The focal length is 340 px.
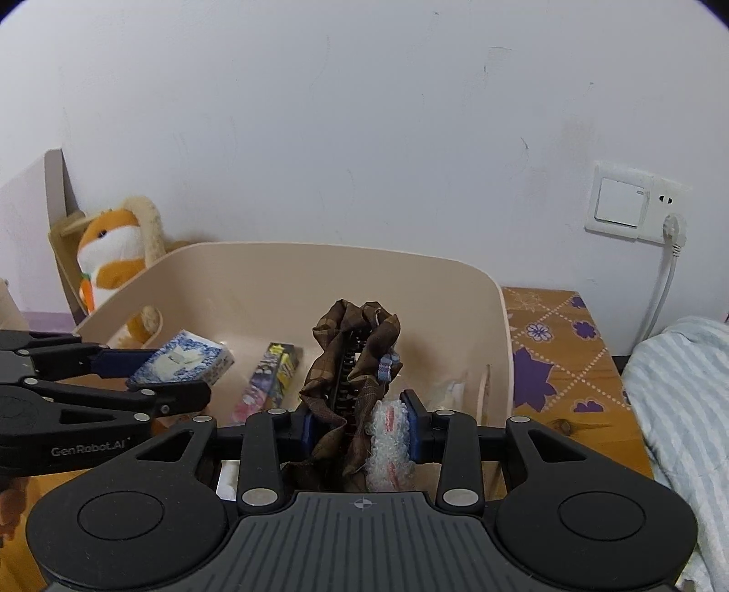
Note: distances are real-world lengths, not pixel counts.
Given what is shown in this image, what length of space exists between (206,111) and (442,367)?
393 millimetres

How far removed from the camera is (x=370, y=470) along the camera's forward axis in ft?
0.340

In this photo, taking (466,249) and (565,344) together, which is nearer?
(565,344)

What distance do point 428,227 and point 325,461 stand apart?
333mm

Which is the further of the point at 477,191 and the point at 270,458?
the point at 477,191

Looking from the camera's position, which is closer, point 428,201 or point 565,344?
point 565,344

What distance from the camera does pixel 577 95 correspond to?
0.251 m

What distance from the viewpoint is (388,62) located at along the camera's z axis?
0.274 metres

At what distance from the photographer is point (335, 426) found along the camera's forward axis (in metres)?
0.109

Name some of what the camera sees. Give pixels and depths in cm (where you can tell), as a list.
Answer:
- colourful flat packet (269,378): 27.8 cm
- plugged cable (674,227)
- brown plaid hair clip (353,364): 13.6 cm
- tissue pack (185,360): 19.1 cm
- tub (410,292): 25.5 cm
- patterned wooden tabletop (561,355): 30.8 cm

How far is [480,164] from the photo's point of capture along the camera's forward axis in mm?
329

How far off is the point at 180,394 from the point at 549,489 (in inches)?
6.66

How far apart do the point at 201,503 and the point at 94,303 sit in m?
0.363

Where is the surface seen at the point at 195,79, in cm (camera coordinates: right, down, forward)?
(-20.4, -29.2, 29.6)

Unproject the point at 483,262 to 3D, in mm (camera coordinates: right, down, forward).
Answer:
(148, -72, 401)

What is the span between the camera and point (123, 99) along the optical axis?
309 mm

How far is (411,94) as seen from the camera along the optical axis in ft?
0.962

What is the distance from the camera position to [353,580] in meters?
0.039
